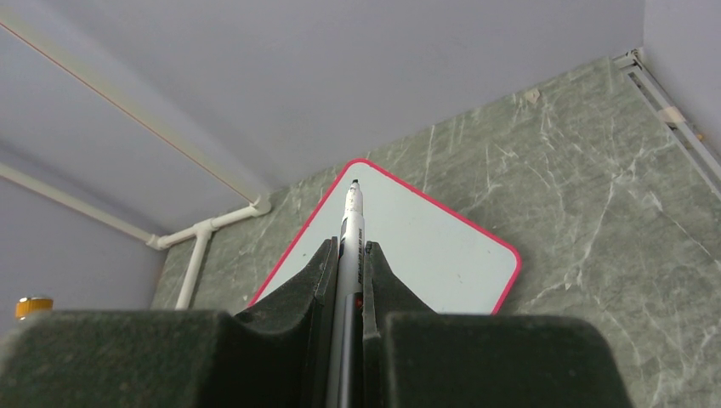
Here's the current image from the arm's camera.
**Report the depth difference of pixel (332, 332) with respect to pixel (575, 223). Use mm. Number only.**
-418

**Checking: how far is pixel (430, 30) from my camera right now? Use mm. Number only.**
603

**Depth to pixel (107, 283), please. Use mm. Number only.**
870

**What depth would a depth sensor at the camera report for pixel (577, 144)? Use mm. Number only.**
581

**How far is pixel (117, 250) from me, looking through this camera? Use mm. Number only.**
916

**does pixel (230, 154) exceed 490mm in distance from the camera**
Yes.

